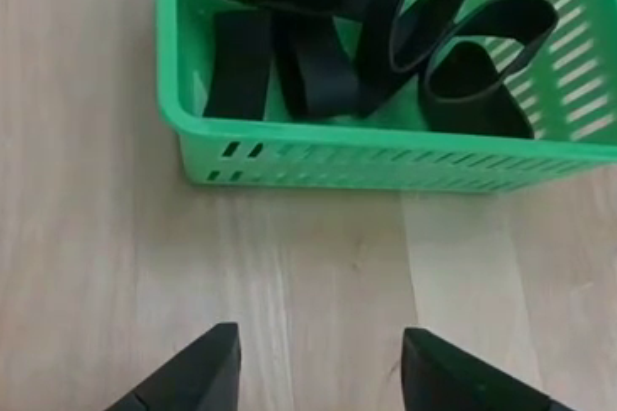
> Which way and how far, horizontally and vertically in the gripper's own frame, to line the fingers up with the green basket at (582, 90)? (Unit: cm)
Move the gripper 9.5 cm right and 4.3 cm up.
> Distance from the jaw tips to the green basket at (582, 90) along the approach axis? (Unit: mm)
That'd be 98 mm.
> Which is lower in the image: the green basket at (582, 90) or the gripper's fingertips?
The gripper's fingertips are lower in the image.
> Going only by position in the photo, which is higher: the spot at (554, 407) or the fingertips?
The fingertips are higher in the photo.
